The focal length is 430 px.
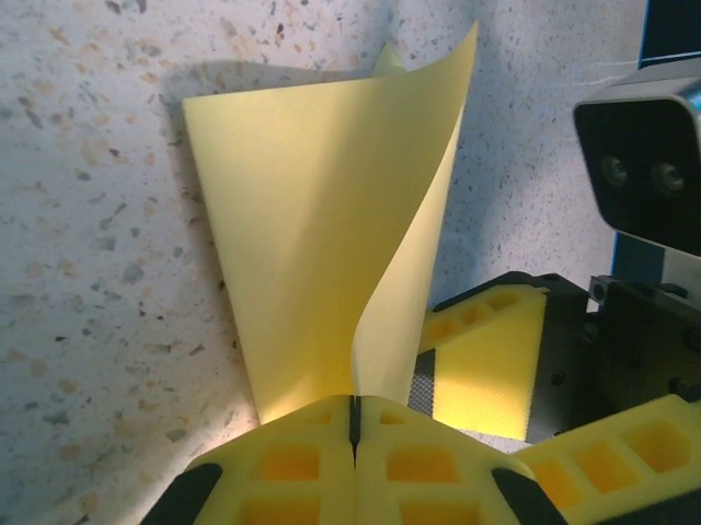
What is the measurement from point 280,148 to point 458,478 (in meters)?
0.07

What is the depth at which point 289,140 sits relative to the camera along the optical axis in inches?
3.73

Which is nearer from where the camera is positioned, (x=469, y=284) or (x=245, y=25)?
(x=245, y=25)

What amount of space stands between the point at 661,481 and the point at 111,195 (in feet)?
0.35

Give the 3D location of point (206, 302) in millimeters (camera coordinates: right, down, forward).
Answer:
(-30, 8, 88)

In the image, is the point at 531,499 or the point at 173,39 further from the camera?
the point at 173,39

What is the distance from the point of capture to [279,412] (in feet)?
0.35

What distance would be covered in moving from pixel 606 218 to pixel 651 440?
6.8 cm

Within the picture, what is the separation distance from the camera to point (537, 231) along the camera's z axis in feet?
0.85

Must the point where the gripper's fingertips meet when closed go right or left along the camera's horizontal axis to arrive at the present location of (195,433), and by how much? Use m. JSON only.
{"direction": "left", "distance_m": 0.034}

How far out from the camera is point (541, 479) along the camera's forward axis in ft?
0.28

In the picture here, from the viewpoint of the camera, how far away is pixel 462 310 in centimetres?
14.9

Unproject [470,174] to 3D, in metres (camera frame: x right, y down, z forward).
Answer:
(0.050, -0.036, 0.177)

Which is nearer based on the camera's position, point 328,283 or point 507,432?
point 328,283

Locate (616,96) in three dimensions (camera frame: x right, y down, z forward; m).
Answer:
(0.067, -0.042, 0.107)

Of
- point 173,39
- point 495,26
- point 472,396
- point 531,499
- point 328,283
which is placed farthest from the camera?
point 495,26

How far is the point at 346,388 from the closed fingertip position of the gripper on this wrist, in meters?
0.02

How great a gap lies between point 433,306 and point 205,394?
0.10 meters

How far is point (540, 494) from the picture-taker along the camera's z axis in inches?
2.13

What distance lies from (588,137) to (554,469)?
8.8 cm

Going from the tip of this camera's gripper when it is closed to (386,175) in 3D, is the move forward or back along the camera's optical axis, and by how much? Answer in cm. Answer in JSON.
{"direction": "forward", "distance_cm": 1.9}

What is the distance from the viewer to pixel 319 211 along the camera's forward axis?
10.3cm

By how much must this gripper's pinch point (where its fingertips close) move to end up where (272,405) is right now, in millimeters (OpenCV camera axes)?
(-20, 1, 11)

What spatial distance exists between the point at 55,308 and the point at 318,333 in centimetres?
5.7

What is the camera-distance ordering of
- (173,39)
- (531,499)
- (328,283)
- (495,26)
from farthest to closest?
(495,26)
(328,283)
(173,39)
(531,499)

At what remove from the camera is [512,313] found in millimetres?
136

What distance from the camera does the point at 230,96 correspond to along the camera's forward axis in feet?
0.27
